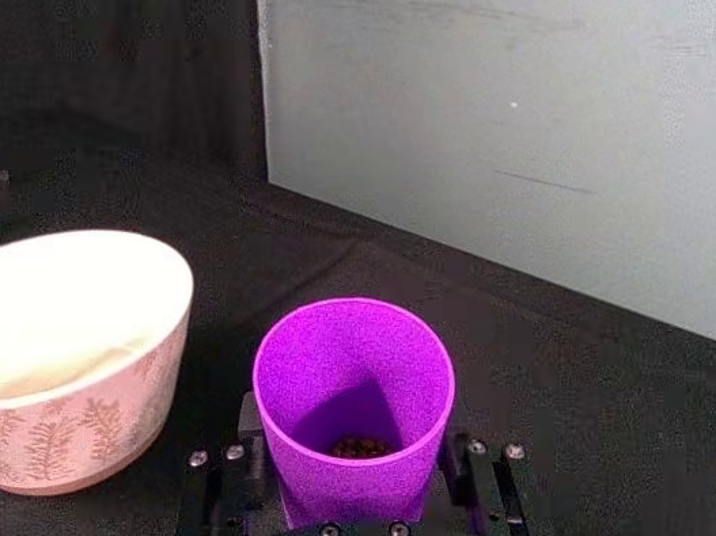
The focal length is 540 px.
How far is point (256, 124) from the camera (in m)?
0.897
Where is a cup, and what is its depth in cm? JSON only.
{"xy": [356, 368], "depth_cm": 16.3}
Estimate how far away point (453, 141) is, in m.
0.730
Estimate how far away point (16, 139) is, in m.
0.686
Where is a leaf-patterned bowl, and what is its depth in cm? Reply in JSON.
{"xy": [57, 440], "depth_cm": 20.8}
